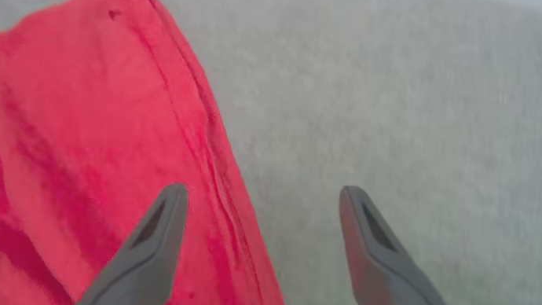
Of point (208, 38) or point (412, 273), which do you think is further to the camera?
point (208, 38)

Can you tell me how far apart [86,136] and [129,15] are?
94 millimetres

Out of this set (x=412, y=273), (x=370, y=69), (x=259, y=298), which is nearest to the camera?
(x=412, y=273)

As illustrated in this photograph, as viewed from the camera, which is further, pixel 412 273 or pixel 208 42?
pixel 208 42

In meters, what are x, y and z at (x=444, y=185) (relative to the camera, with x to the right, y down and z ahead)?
(0.093, 0.018, 0.212)

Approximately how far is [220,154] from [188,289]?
70 millimetres

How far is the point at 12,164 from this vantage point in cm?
20.0

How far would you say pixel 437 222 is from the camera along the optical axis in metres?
0.204

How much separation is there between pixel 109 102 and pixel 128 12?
7.3 centimetres

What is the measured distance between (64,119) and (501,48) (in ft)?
0.928

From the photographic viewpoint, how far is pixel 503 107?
236 millimetres

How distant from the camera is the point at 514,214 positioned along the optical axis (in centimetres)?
20.7

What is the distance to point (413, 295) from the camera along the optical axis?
0.243 feet

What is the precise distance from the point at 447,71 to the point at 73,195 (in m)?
0.232

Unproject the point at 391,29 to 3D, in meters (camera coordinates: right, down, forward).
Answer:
(0.082, -0.084, 0.261)

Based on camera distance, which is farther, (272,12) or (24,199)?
(272,12)

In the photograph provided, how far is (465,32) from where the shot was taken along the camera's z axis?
0.265m

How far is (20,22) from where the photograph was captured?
0.255m

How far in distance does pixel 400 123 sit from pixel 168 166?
13.4cm

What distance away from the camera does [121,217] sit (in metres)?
0.196

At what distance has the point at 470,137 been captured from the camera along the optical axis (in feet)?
0.737

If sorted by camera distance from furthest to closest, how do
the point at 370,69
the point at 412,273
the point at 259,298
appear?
the point at 370,69, the point at 259,298, the point at 412,273

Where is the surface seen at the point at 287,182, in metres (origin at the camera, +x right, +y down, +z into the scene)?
(0.009, 0.016, 0.209)
